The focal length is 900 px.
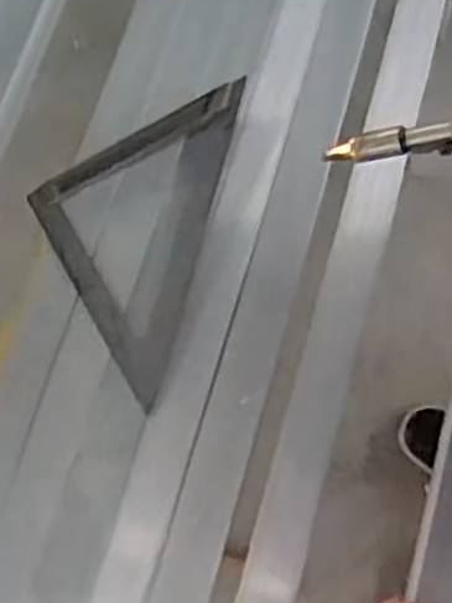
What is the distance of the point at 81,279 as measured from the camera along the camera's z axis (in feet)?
2.335

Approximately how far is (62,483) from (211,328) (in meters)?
0.161

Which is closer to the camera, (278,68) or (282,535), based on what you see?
(282,535)

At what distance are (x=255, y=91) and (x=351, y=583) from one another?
30.63 inches

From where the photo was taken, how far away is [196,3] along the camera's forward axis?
2.566 ft

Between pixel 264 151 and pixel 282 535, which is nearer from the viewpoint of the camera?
pixel 282 535

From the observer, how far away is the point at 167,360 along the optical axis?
27.14 inches

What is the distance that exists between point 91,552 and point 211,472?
4.19 inches

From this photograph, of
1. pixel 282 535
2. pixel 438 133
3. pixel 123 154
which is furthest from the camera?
pixel 123 154

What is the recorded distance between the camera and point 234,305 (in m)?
0.701

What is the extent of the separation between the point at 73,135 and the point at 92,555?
1.036 meters

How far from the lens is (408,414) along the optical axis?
1.300 meters

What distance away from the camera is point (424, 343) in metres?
1.285

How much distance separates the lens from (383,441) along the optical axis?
1288 millimetres

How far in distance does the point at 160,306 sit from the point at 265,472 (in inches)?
5.91

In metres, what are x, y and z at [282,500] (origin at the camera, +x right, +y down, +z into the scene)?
(0.042, 0.148, 0.672)

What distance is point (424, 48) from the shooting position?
2.623 ft

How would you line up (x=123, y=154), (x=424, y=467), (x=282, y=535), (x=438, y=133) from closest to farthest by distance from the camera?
(x=438, y=133) → (x=282, y=535) → (x=123, y=154) → (x=424, y=467)

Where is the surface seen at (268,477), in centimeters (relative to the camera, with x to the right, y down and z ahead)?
(3.2, 13.2, 67.9)

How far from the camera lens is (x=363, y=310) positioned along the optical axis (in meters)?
0.715

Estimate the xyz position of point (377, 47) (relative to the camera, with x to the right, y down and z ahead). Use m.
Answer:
(0.133, -0.224, 0.787)

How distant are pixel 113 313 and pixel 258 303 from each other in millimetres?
113

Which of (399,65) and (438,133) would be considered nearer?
(438,133)
